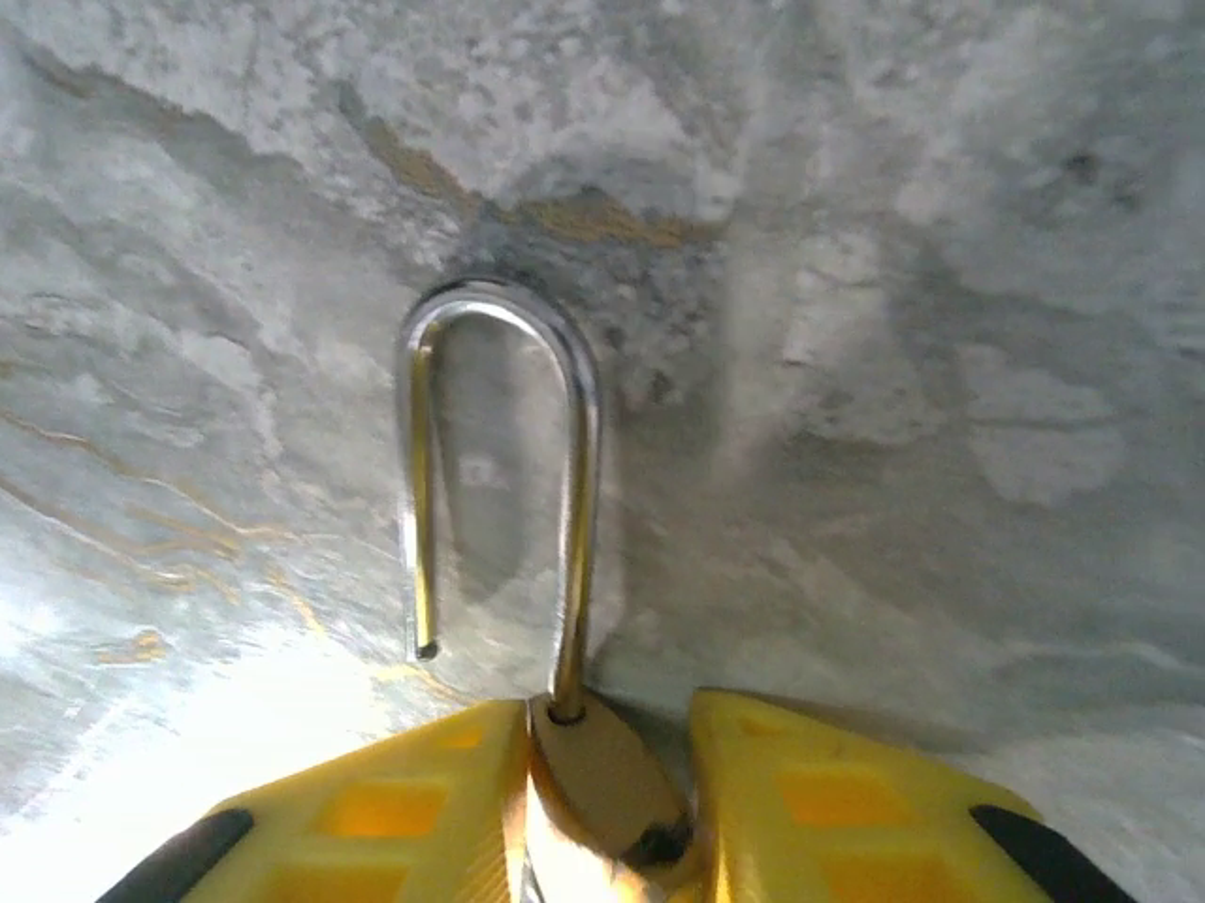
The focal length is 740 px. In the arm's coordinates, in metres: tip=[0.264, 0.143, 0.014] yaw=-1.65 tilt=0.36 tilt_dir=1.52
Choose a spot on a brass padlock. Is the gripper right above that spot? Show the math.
Brass padlock: pixel (603, 772)
Spot straight below the gripper: (613, 730)
Gap right in the image ≈ 0.001 m
Gap up in the image ≈ 0.000 m
Image right, in the arm's axes = (cos(yaw), sin(yaw)) = (cos(-1.65), sin(-1.65)) = (-0.079, -0.997)
Image up, in the arm's axes = (-sin(yaw), cos(yaw)) = (0.997, -0.079)
Move = gap right × image right + gap up × image up = 0.001 × (-0.079, -0.997) + 0.000 × (0.997, -0.079) = (0.000, -0.001) m
Target = tip + move = (0.264, 0.143) + (0.000, -0.001) = (0.264, 0.142) m
Distance to move = √(0.000² + (-0.001)²) = 0.001 m
Lined up (within 0.02 m)? 0.001 < 0.02, so yes
